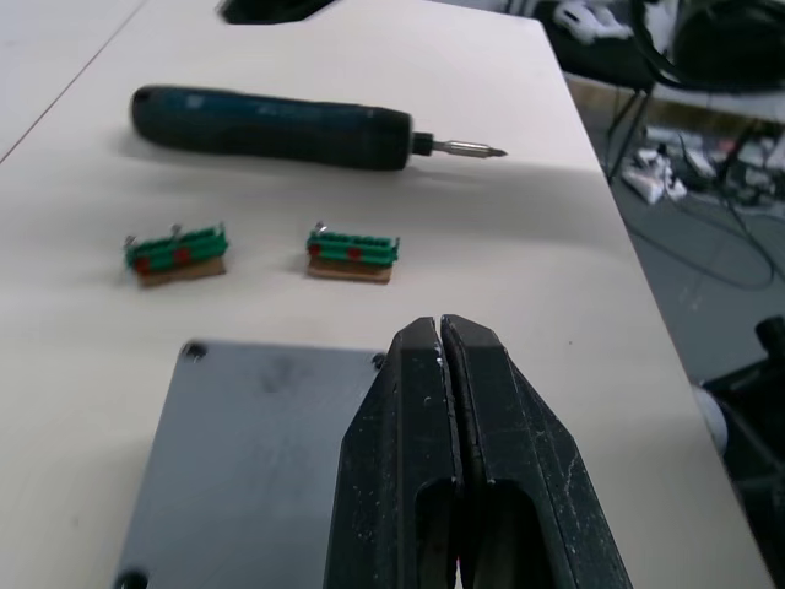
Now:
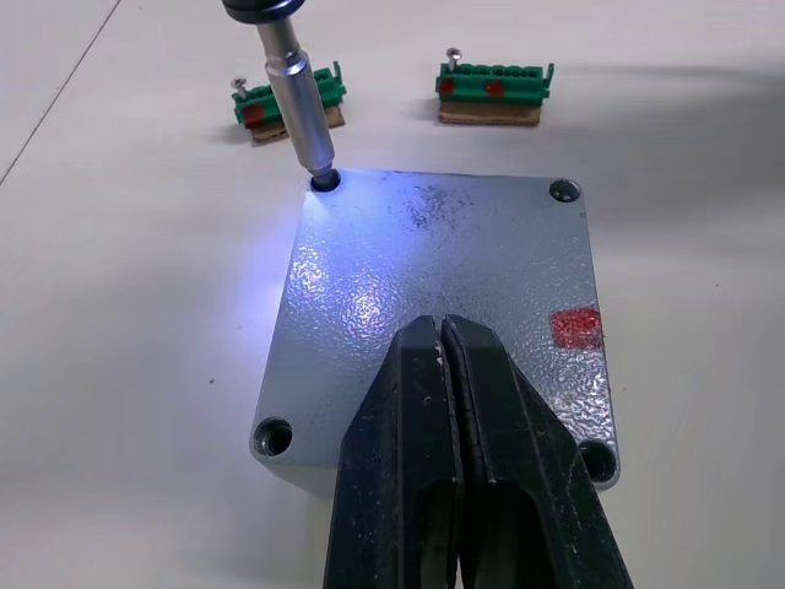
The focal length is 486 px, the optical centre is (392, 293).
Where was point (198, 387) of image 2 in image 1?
[61, 529]
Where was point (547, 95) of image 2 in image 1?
[396, 258]
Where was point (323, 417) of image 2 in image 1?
[170, 560]
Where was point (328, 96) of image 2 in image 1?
[212, 250]
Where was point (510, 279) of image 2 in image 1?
[331, 435]
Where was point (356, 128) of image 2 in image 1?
[235, 279]
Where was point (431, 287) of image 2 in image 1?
[269, 443]
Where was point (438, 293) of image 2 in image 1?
[278, 452]
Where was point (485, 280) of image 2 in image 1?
[312, 436]
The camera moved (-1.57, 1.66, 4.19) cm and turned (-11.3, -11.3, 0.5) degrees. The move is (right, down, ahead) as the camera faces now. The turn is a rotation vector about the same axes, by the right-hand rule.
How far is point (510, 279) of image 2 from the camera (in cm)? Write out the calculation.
Same point in image 1: (331, 435)
Lens distortion: small
Corrected for the turn = (331, 435) rotated by (11.3, 11.3, -0.5) degrees = (429, 335)
Parallax in x = 429 - 510 = -81 px
Pixels from centre = 429 - 392 = 37 px
Depth = (focal length * move right - pixels from centre * move ahead) / parallax = (486 * (-1.57) - 37 * 4.19) / (-81) = (-763.02 - 155.03) / (-81) = -918.05 / (-81) = 11.3 cm
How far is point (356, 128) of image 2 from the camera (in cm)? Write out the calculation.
Same point in image 1: (235, 279)
Lens distortion: small
Corrected for the turn = (235, 279) rotated by (11.3, 11.3, -0.5) degrees = (333, 185)
Parallax in y = 185 - 128 = 57 px
Pixels from centre = 185 - 293 = -108 px
Depth = (focal length * move down - pixels from centre * move ahead) / parallax = (486 * 1.66 - (-108) * 4.19) / 57 = (806.76 - (-452.52)) / 57 = 1259.28 / 57 = 22.1 cm
